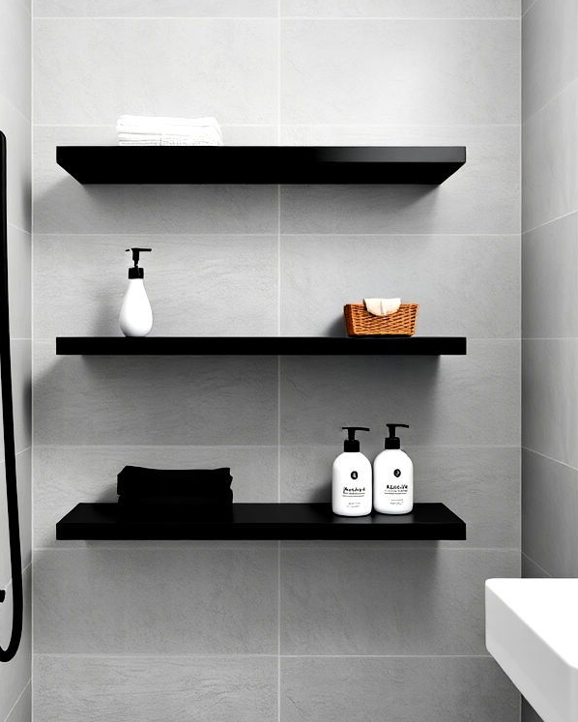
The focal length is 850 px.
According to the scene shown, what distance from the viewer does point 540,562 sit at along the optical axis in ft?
6.35

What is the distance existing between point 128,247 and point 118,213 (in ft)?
0.28

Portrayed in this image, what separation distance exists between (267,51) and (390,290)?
2.12 ft

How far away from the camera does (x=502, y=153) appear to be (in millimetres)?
2081

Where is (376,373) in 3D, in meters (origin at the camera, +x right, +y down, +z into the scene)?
(0.21, 0.03, 2.07)

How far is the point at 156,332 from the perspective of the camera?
2049mm

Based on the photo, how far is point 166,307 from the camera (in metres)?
2.05

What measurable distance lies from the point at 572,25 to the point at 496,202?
17.4 inches

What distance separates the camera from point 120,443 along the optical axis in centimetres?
205

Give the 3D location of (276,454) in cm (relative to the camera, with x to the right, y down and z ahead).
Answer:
(-3, 23, 206)

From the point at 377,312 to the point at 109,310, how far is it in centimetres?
65

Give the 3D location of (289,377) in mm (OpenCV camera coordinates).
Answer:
(1, 40, 2057)

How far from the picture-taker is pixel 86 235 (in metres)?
2.05

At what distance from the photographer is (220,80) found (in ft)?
6.76

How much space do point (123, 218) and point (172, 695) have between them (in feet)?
3.80

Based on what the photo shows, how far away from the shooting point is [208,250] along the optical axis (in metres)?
2.05

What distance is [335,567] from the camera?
2.05 meters

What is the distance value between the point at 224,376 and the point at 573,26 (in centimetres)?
107
